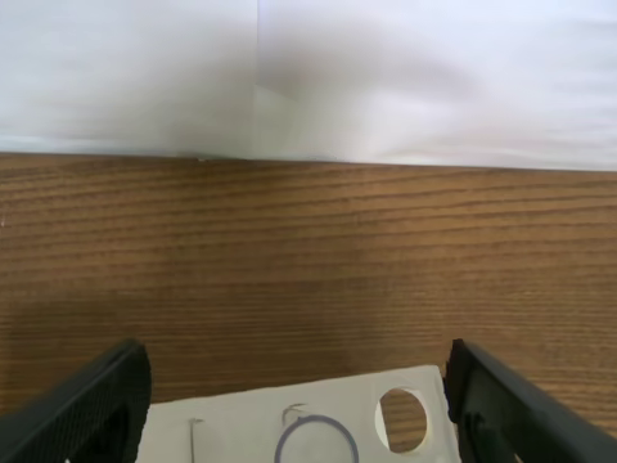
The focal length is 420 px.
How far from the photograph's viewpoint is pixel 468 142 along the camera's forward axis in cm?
26.7

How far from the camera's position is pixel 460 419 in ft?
0.295

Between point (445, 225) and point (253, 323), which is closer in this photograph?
point (253, 323)

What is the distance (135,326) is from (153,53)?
0.444 feet

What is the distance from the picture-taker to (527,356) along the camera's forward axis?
0.766 feet

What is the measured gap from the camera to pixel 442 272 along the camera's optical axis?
25.0 cm

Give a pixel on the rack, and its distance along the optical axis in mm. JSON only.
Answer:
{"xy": [298, 77], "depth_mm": 215}

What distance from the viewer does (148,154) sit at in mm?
258

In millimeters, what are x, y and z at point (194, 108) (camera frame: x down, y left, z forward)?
(-68, 63, 231)

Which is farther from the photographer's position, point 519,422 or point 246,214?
point 246,214

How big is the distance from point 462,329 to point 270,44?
180 millimetres

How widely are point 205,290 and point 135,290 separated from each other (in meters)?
0.037

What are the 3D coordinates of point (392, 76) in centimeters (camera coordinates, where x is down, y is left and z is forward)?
(-7.9, -4.3, 21.7)

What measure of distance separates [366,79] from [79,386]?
19.3 cm

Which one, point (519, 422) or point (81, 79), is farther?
point (81, 79)

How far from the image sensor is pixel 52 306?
0.214 metres

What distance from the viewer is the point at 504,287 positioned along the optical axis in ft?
0.820

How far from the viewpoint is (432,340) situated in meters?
0.231
